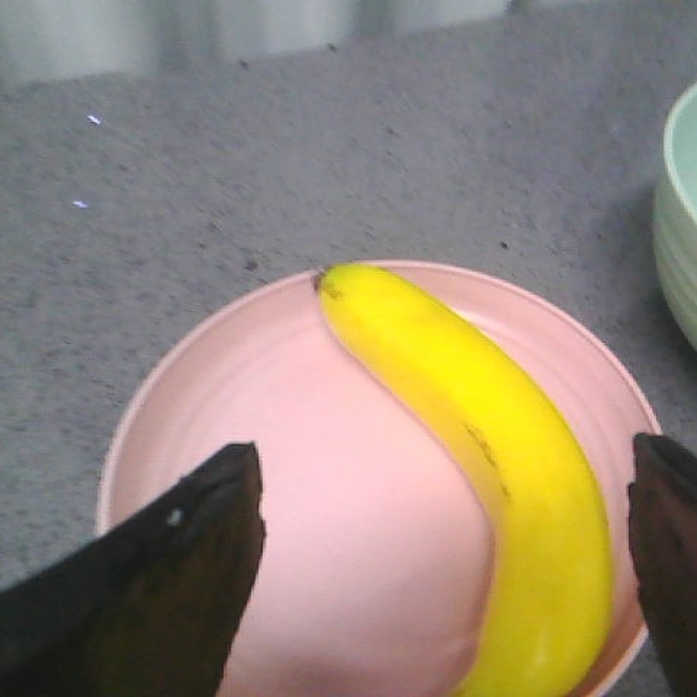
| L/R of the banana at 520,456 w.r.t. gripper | Right. |
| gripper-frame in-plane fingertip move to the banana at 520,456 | 27 millimeters to the right, 53 millimeters down. |
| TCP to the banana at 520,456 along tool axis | 108 millimeters. |
